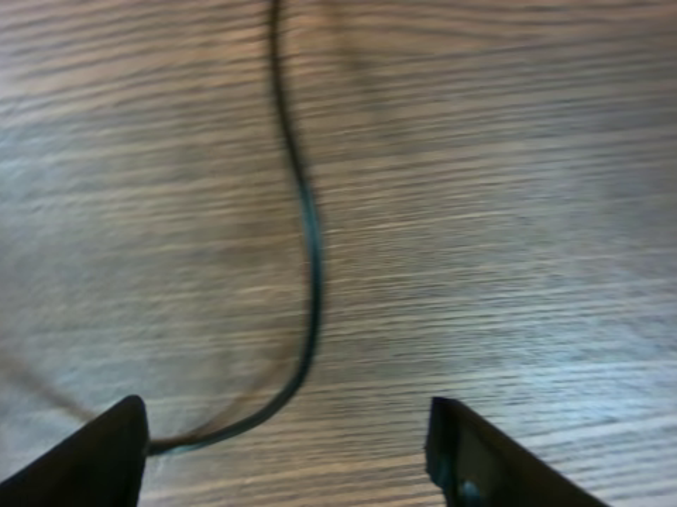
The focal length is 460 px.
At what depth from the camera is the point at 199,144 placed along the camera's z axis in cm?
11.8

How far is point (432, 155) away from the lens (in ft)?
0.415

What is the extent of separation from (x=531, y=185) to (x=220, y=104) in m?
0.087

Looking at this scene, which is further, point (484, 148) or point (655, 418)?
point (655, 418)

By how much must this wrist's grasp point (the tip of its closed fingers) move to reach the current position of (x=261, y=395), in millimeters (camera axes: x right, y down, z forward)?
(-14, 9, 43)

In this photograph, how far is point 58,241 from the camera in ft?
0.390

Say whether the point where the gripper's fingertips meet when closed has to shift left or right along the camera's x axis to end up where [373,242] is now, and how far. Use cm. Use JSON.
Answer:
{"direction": "right", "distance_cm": 1.9}

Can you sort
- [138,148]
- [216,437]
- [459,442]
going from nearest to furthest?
[459,442] → [138,148] → [216,437]

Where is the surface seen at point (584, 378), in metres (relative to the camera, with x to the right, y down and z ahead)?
(0.076, 0.039, 0.150)

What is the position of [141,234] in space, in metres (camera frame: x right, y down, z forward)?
(-0.054, -0.005, 0.121)

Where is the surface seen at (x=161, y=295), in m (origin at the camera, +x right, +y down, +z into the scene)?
(-0.051, 0.012, 0.126)

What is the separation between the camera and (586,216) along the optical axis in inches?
5.37

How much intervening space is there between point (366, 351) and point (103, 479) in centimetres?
8.3

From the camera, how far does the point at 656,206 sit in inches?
5.44

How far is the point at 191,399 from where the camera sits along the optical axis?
13.5 centimetres

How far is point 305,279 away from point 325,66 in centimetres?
5.7

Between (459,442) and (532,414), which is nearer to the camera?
(459,442)

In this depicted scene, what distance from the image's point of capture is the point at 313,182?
0.407 ft

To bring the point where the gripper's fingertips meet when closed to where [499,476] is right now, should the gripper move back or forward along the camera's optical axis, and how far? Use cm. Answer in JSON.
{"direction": "back", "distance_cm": 2.5}

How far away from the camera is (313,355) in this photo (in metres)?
0.136

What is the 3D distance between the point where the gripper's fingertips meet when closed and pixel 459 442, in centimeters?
3.2

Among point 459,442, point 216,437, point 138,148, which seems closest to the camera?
point 459,442

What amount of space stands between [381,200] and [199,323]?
63 millimetres

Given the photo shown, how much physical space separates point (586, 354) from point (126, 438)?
13.3 cm

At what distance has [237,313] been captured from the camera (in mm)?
130

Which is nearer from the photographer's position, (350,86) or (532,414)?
(350,86)

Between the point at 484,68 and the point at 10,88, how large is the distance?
0.401 ft
